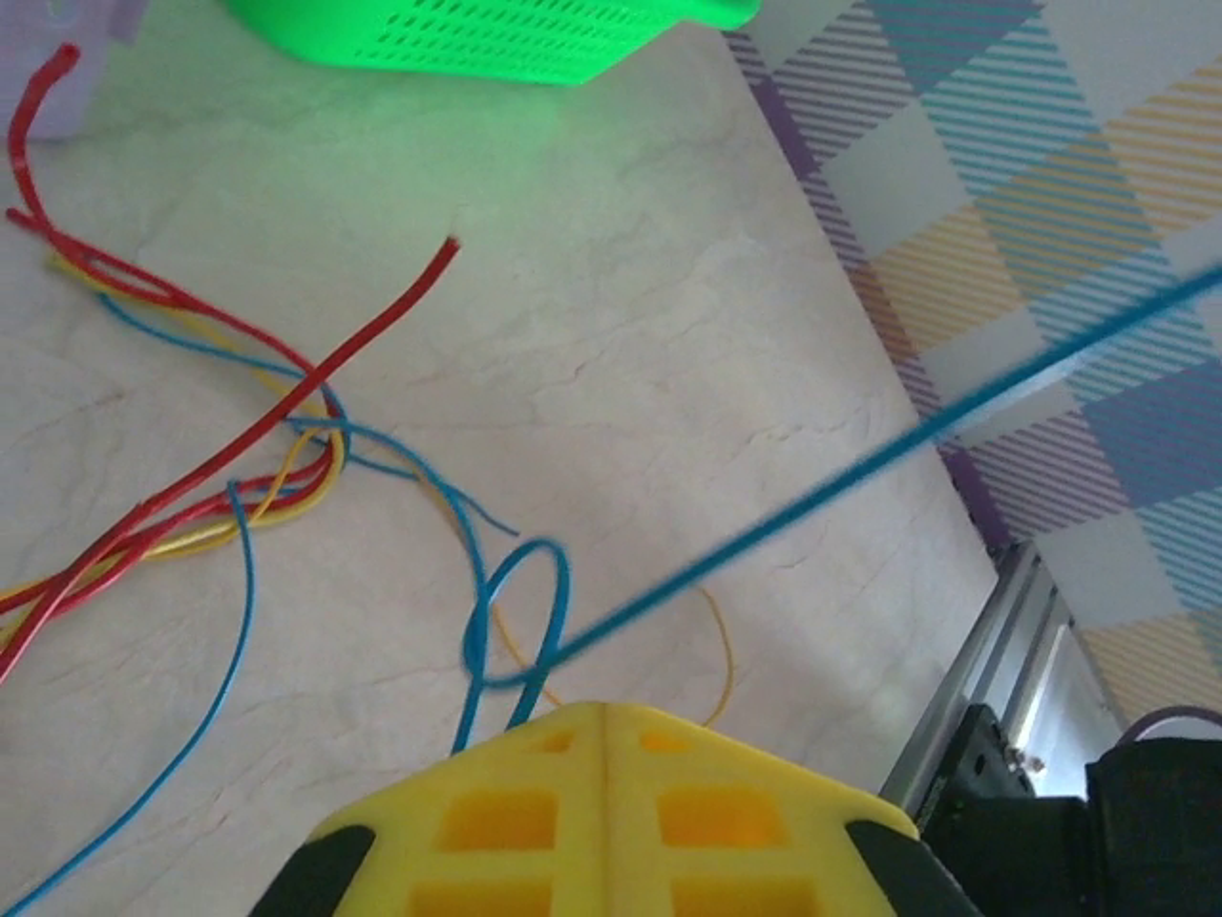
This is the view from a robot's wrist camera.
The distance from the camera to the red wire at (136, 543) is 188 mm.
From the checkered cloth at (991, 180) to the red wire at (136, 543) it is 586 mm.
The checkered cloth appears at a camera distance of 546 mm.
